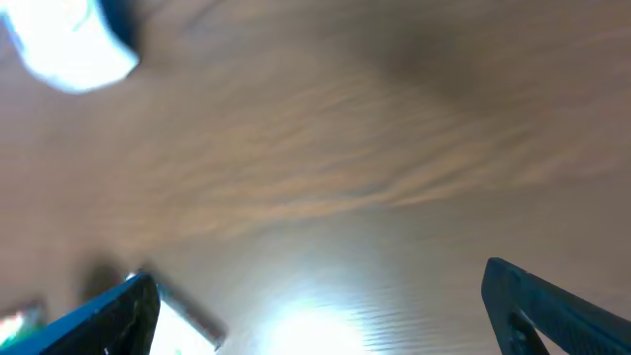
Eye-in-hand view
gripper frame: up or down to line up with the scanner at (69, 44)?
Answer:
For pointing at the scanner at (69, 44), the required vertical shift in the gripper frame is up.
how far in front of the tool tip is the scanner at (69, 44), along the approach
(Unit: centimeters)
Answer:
The along-axis distance from the fingertips to the scanner at (69, 44) works out to 28.3 cm.
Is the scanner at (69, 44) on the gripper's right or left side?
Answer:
The side of the gripper that the scanner at (69, 44) is on is the left.
